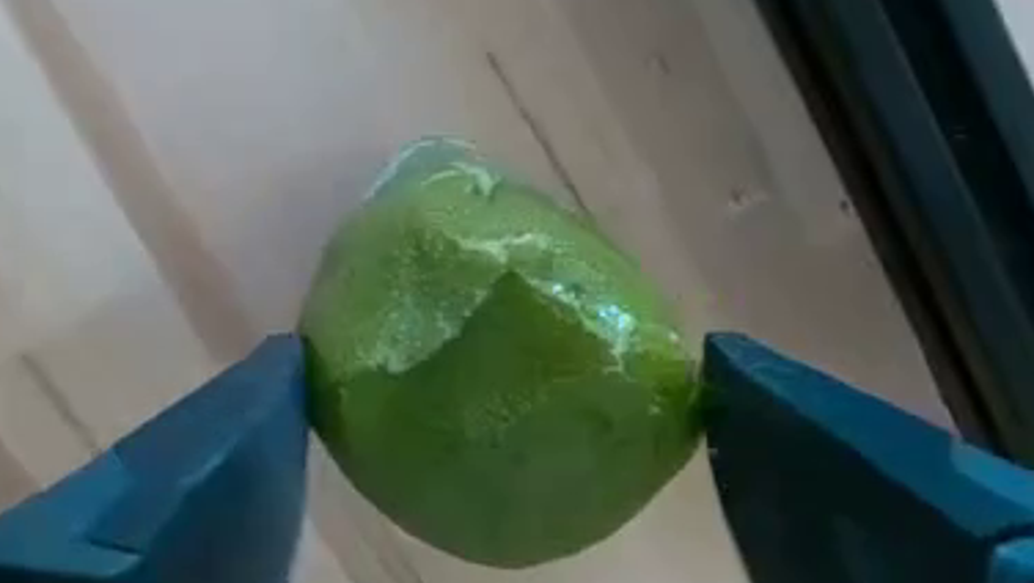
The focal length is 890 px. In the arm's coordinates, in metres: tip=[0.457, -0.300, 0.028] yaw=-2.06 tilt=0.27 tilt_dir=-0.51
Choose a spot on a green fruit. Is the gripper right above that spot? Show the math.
Green fruit: pixel (496, 369)
Going straight down, the gripper lands at: (524, 369)
Offset right in the image ~ -0.004 m
Offset up in the image ~ 0.003 m
Image right, in the arm's axes = (cos(yaw), sin(yaw)) = (cos(-2.06), sin(-2.06)) = (-0.470, -0.883)
Image up, in the arm's axes = (-sin(yaw), cos(yaw)) = (0.883, -0.470)
Move = offset right * image right + offset up * image up = -0.004 * (-0.470, -0.883) + 0.003 * (0.883, -0.470) = (0.005, 0.002) m
New position = tip + move = (0.457, -0.300) + (0.005, 0.002) = (0.462, -0.298) m
Length of the move = sqrt(0.005**2 + 0.002**2) = 0.005 m
Lined up (within 0.02 m)? 0.005 < 0.02, so yes
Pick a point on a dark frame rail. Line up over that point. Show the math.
Dark frame rail: pixel (917, 83)
Going straight down, the gripper lands at: (524, 369)
Offset right in the image ~ 0.051 m
Offset up in the image ~ 0.035 m
Image right, in the arm's axes = (cos(yaw), sin(yaw)) = (cos(-2.06), sin(-2.06)) = (-0.470, -0.883)
Image up, in the arm's axes = (-sin(yaw), cos(yaw)) = (0.883, -0.470)
Move = offset right * image right + offset up * image up = 0.051 * (-0.470, -0.883) + 0.035 * (0.883, -0.470) = (0.007, -0.061) m
New position = tip + move = (0.457, -0.300) + (0.007, -0.061) = (0.464, -0.361) m
Length of the move = sqrt(0.007**2 + (-0.061)**2) = 0.061 m
Lined up before the move (within 0.02 m)? 0.061 >= 0.02, so no
